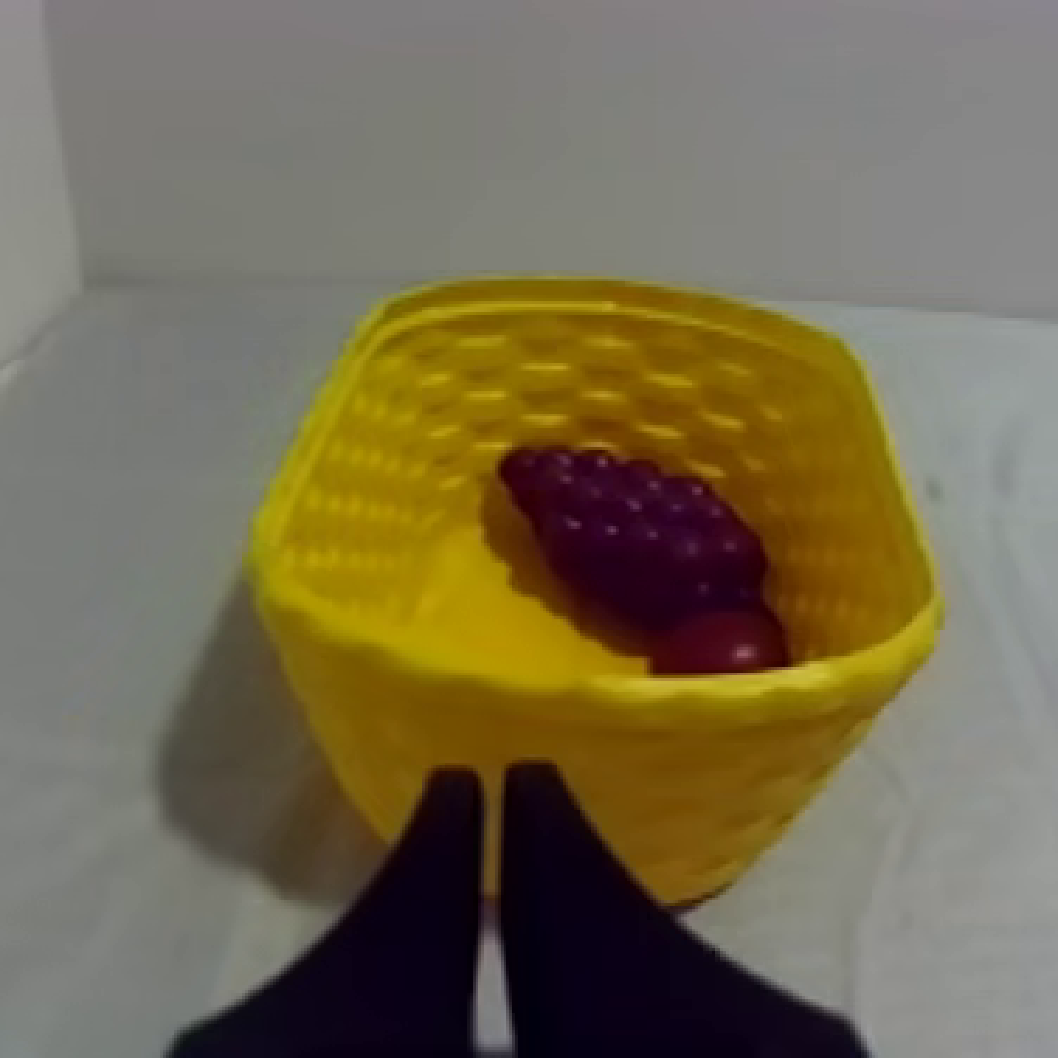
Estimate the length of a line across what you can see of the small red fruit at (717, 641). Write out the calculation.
True span ≈ 4.4 cm
Edges: (650, 645), (782, 639)
Span in the image = √((782 − 650)² + (645 − 639)²) = 132 px
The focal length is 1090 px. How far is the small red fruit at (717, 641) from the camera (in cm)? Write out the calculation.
Depth = focal length × true span / span in the image = 1090 × 4.4 / 132 = 36.3 cm
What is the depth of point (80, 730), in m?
0.380
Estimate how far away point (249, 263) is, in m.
0.682
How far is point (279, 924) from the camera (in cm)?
31.1
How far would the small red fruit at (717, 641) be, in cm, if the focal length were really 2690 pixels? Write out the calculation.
Depth = focal length × true span / span in the image = 2690 × 4.4 / 132 = 89.7 cm
